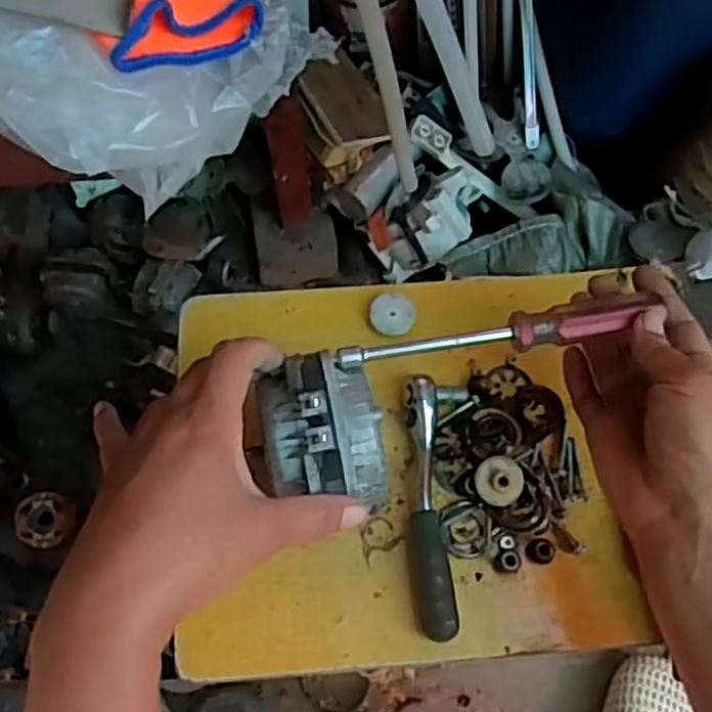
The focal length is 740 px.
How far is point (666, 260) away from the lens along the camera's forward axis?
0.912 metres

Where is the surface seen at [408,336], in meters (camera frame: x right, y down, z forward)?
(0.034, -0.013, 0.473)

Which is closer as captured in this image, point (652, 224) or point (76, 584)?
point (76, 584)

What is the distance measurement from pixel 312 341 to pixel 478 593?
0.186 metres

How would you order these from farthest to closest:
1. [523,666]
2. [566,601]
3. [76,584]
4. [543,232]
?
[543,232]
[523,666]
[566,601]
[76,584]

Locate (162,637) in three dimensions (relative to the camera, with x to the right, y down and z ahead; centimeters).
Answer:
(-7.4, 10.8, 28.1)

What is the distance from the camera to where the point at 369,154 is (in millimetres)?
910

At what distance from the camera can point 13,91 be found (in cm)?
25.9

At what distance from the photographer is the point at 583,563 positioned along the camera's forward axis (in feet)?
1.411

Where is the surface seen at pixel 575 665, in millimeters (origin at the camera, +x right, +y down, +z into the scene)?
(241, 339, 807)

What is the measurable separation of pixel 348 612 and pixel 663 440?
0.646 feet

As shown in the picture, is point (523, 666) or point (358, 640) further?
point (523, 666)

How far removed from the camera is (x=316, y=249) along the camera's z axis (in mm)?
969

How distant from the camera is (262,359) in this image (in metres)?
0.373

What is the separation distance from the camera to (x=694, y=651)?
323 millimetres

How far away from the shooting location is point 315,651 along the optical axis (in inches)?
16.08

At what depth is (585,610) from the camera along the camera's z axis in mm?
424

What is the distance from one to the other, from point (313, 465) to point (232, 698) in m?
0.513

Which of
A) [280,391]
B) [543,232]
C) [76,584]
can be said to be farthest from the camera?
[543,232]

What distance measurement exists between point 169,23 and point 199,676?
1.059 ft

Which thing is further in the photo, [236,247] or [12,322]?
[236,247]

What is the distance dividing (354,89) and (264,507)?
68.8 cm
